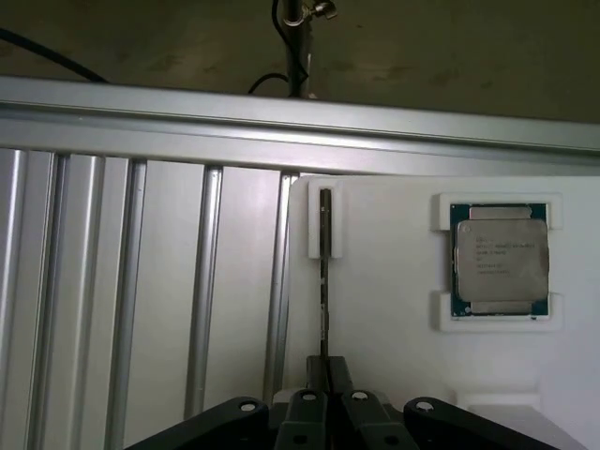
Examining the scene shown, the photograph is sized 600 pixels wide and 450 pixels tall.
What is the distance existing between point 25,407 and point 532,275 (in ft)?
0.837

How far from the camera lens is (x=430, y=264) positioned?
0.179m

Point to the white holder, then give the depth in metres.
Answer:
[337, 225], 0.168 metres

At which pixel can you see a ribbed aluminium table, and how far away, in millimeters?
(141,281), 188 millimeters

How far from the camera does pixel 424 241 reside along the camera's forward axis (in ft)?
0.591

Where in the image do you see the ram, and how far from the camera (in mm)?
(325, 281), 175 mm

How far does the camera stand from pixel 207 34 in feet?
3.483

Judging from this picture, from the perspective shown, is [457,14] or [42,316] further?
[457,14]

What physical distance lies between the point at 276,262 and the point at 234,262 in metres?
0.021

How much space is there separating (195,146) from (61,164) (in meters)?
0.071

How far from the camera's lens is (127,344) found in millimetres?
189

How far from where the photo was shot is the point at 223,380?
0.187m

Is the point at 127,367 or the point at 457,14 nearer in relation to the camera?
the point at 127,367

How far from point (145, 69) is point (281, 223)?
1.071 metres

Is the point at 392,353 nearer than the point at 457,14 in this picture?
Yes

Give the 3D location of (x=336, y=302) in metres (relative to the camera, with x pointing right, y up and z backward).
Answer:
(0.018, -0.036, -0.180)

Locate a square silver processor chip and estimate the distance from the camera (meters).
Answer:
(501, 262), 0.166 meters

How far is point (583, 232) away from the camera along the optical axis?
180mm

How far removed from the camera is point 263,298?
188 millimetres

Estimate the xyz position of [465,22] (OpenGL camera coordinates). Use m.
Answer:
(0.484, 0.601, -1.063)

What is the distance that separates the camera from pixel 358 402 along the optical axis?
106mm
